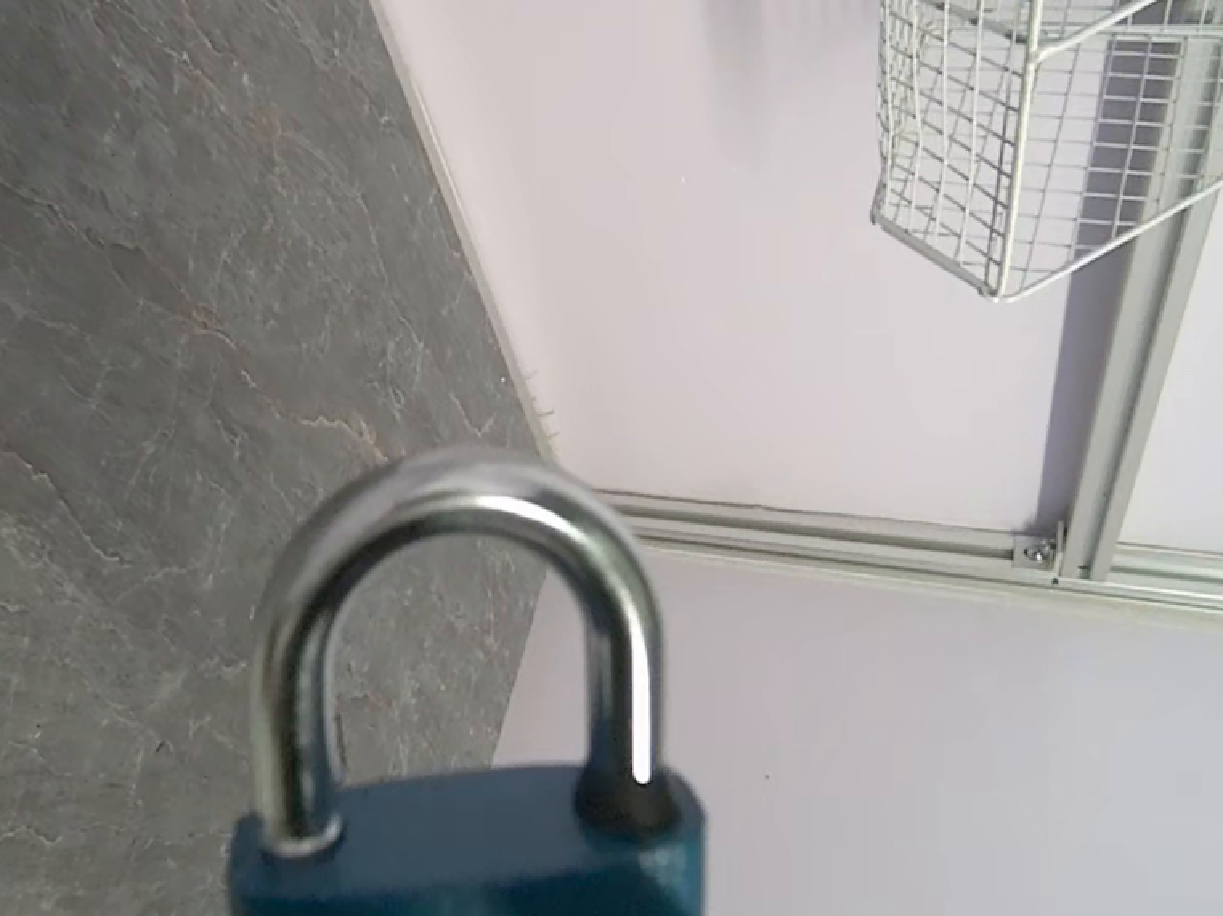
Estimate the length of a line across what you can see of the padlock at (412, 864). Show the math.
True size: about 3.6 cm
Endpoints: (230, 864), (702, 864)
Apparent size = 702 - 230 = 472 px
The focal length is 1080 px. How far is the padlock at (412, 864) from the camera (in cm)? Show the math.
Distance = focal length * true size / apparent size = 1080 * 3.6 / 472 = 8.2 cm
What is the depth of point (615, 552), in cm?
8.0
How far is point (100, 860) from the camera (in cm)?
42.6
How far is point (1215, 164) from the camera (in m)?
0.488
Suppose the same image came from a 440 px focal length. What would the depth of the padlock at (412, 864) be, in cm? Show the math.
Distance = focal length * true size / apparent size = 440 * 3.6 / 472 = 3.4 cm
